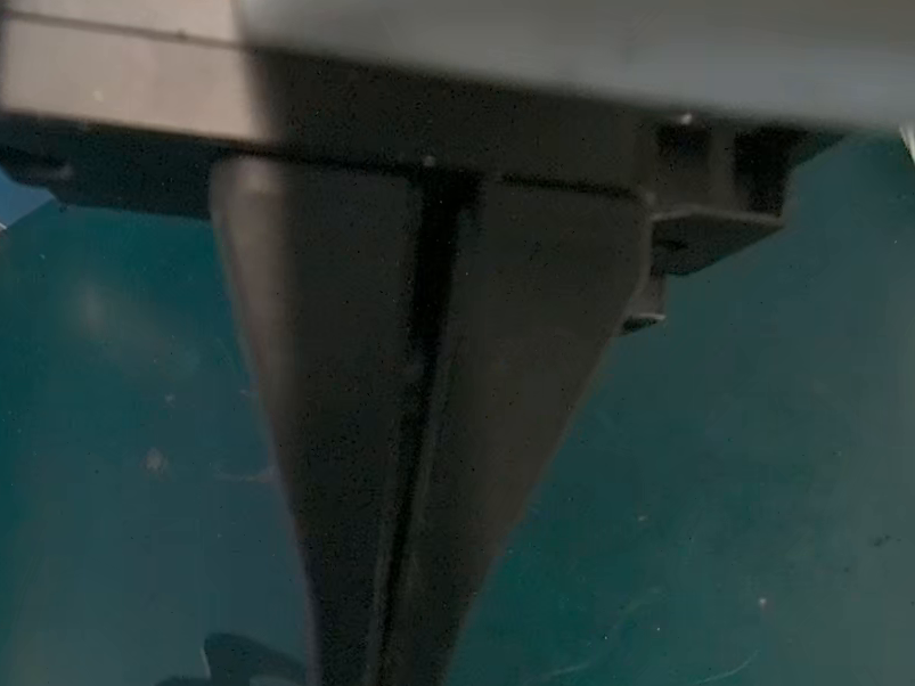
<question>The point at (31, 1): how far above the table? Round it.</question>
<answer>It's 31 cm up.</answer>
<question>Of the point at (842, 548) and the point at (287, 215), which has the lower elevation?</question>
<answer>It's the point at (842, 548).</answer>
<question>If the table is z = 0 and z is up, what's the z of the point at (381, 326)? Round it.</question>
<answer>It's 28 cm up.</answer>
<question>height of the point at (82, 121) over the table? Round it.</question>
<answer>It's 30 cm up.</answer>
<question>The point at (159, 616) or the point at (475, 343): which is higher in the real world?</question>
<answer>The point at (475, 343) is higher.</answer>
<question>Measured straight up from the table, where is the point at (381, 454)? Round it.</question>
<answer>It's 27 cm up.</answer>
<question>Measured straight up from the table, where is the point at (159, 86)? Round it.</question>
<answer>It's 30 cm up.</answer>
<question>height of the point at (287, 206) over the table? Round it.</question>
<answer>It's 29 cm up.</answer>
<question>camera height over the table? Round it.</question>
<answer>It's 33 cm up.</answer>
